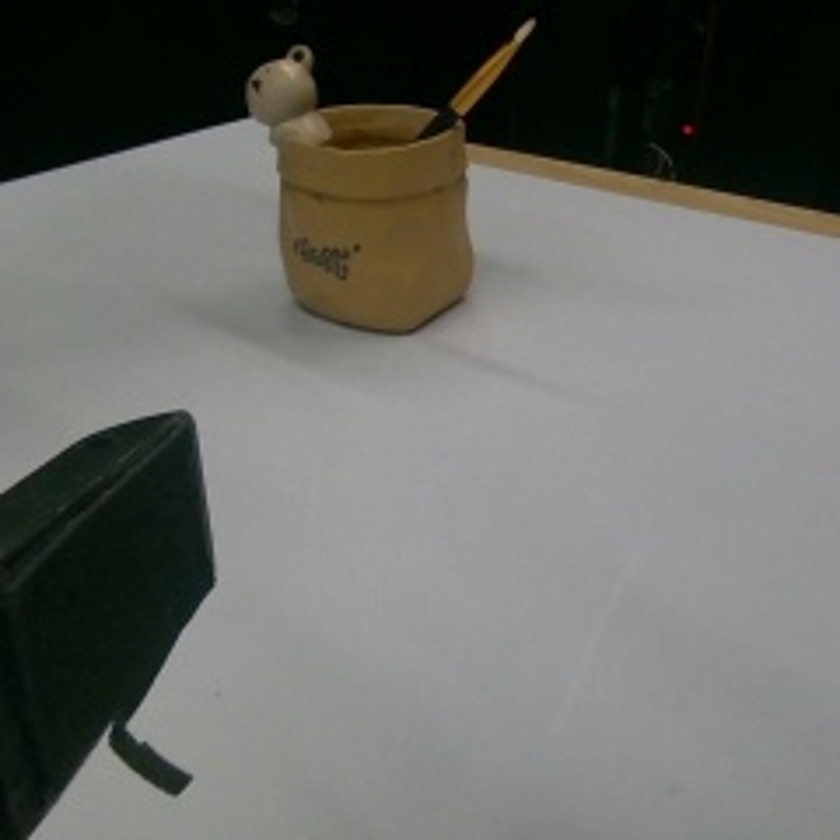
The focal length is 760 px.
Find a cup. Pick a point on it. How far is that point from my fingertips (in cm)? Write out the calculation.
Where the fingertips would meet: pixel (576, 464), depth ≈ 11.2 cm
Cup: pixel (372, 218), depth ≈ 29.3 cm
Forward = object depth − fingertip depth = 29.3 − 11.2 = 18.1 cm
Right of the fingertips ≈ -6.4 cm
Down from the fingertips ≈ -8.4 cm
Distance = √(forward² + right² + down²) = √(18.1² + (-6.4)² + (-8.4)²) = 21.0 cm
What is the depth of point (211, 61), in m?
1.240
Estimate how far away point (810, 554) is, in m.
0.212
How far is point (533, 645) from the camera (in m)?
0.188
